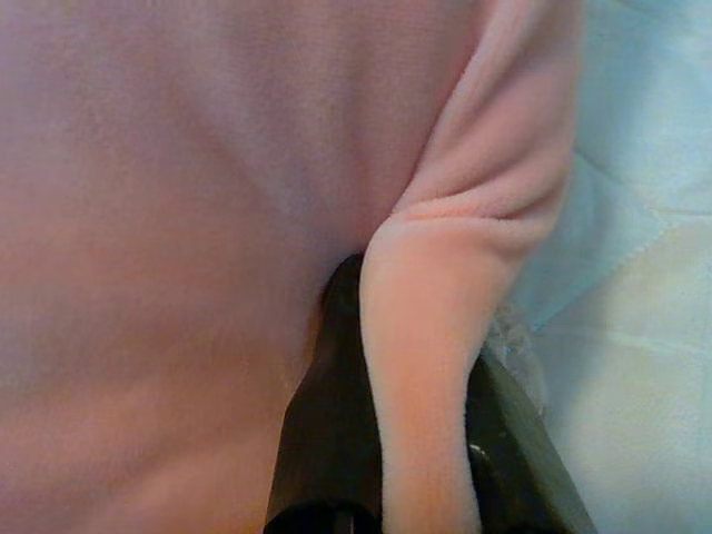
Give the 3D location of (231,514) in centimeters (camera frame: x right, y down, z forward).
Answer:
(-2.3, 4.6, 8.4)

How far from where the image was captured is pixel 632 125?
165 millimetres

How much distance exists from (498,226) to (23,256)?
0.072 meters

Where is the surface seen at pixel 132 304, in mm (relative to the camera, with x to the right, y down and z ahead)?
(-35, 6, 71)

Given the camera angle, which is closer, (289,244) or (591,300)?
(289,244)

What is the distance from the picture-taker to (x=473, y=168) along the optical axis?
76 millimetres

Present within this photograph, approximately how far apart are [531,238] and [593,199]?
0.090m

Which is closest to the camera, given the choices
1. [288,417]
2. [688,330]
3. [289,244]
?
[288,417]

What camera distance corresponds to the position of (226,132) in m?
0.068

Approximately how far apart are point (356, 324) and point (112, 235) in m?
0.038

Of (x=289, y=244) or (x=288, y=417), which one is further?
(x=289, y=244)

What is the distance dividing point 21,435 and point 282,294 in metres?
0.047

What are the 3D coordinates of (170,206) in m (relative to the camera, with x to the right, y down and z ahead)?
(-0.028, -0.009, 0.069)

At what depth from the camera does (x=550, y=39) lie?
73 millimetres

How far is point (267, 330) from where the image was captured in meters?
0.086

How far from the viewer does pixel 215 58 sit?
0.063m

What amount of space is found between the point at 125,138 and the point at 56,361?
36 mm

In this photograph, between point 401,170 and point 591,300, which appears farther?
point 591,300

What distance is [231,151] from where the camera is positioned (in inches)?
2.76

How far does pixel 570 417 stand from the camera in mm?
122

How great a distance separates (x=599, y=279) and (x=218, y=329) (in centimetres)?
11.5

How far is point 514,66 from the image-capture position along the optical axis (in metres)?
0.072

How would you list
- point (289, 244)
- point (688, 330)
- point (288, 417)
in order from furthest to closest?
point (688, 330), point (289, 244), point (288, 417)
